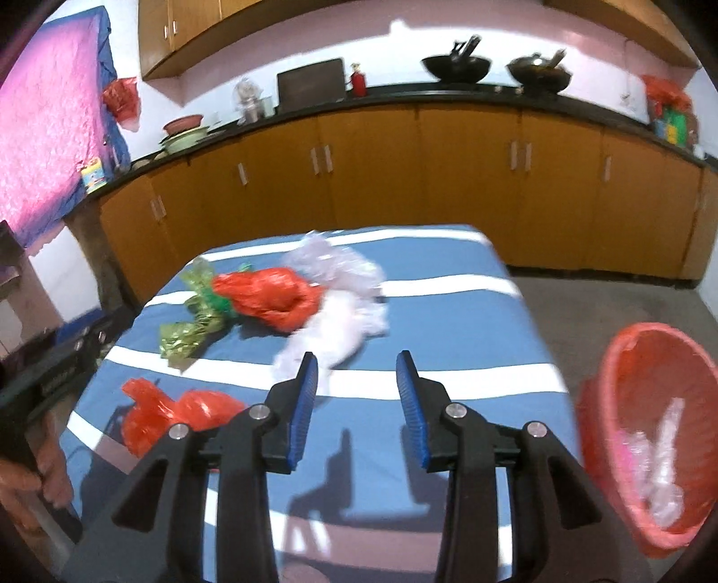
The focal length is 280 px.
Tell me how far it is between the table seen at column 448, row 314 and the spot at column 525, row 293.
[A] 958 mm
[B] 468 mm
A
Between the table seen at column 448, row 314 and the spot at column 327, row 112, which is at greater depth?
[A] the table seen at column 448, row 314
[B] the spot at column 327, row 112
B
The spot at column 185, row 302 vs the spot at column 279, row 323: how much deeper into the scene is the first?
[A] 40 mm
[B] 81 mm
[C] 166 mm
B
Camera distance of the counter seen at column 448, row 97?
[A] 77 mm
[B] 346 mm
[C] 163 mm
[D] 734 mm
D
Seen from the camera, which is farther off, the spot at column 168, row 227 or the spot at column 157, row 467?
[A] the spot at column 157, row 467
[B] the spot at column 168, row 227
B
